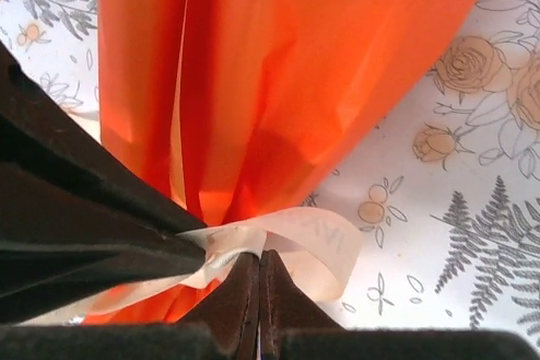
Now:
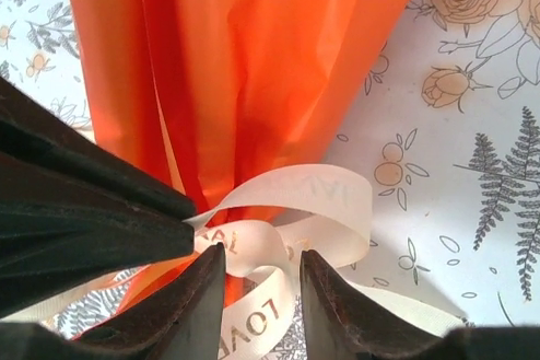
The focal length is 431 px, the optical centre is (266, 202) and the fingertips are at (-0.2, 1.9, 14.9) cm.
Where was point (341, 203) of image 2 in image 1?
[336, 247]
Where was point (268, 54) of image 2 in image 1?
[289, 99]
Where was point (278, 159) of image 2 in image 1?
[280, 190]
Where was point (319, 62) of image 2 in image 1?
[338, 118]
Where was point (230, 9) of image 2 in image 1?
[265, 55]
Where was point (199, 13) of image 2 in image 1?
[237, 54]
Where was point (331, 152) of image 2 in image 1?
[324, 183]
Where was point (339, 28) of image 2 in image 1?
[361, 95]
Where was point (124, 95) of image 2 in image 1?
[140, 104]
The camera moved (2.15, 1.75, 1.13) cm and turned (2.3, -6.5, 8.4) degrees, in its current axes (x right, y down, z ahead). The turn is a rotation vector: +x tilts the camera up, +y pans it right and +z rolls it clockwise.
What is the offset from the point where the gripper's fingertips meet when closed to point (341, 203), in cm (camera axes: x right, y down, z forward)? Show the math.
Same point in image 1: (336, 247)
Lens distortion: small
With the camera's turn undone = (336, 247) rotated by (-2.3, 6.5, -8.4) degrees = (395, 251)
Shift in x = 395 - 341 = 54 px
Pixels from centre = 395 - 266 = 129 px
Depth = (focal length × move right - pixels from centre × move ahead) / shift = (431 × 2.15 - 129 × 1.13) / 54 = (926.65 - 145.77) / 54 = 780.88 / 54 = 14.5 cm
Right of the camera = (x - centre x) × depth / focal length = (341 - 266) × 14.5 / 431 = 2.5 cm
Down from the camera = (y - centre y) × depth / focal length = (203 - 202) × 14.5 / 431 = 0.0 cm
From the fingertips = (right, down, depth) - fingertips = (2.5, 0.0, 14.5) - (-0.2, 1.9, 14.9) = (2.7, -1.9, -0.4) cm
Between the fingers? maybe
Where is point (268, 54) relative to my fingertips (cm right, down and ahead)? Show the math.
Same point in image 1: (289, 99)
Lens distortion: small
With the camera's turn undone = (289, 99) rotated by (-2.3, 6.5, -8.4) degrees = (324, 110)
Shift in x = 324 - 268 = 56 px
Pixels from centre = 324 - 266 = 58 px
Depth = (focal length × move right - pixels from centre × move ahead) / shift = (431 × 2.15 - 58 × 1.13) / 56 = (926.65 - 65.54) / 56 = 861.11 / 56 = 15.4 cm
Right of the camera = (x - centre x) × depth / focal length = (268 - 266) × 15.4 / 431 = 0.1 cm
Down from the camera = (y - centre y) × depth / focal length = (54 - 202) × 15.4 / 431 = -5.3 cm
From the fingertips = (right, down, depth) - fingertips = (0.1, -5.3, 15.4) - (-0.2, 1.9, 14.9) = (0.3, -7.2, 0.5) cm
Between the fingers? no
